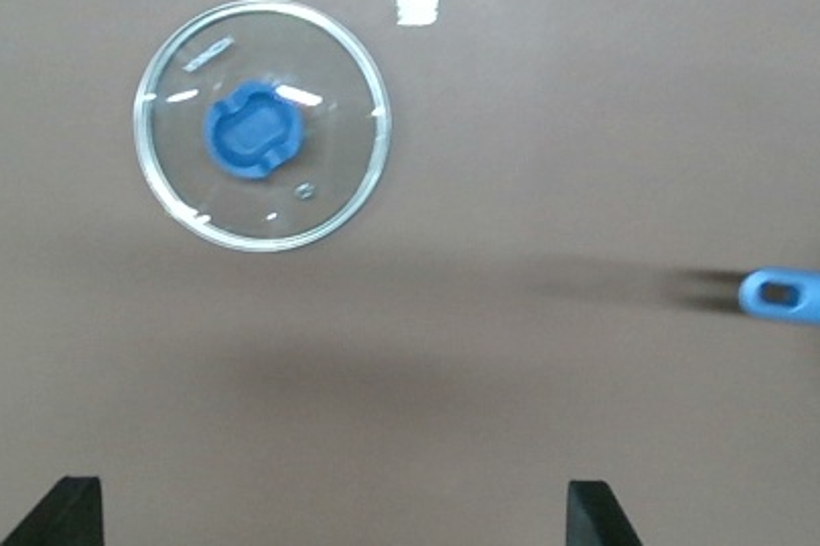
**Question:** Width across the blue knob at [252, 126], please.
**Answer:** Roughly 6.0 centimeters.

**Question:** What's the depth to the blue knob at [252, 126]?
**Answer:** Roughly 49.6 centimeters.

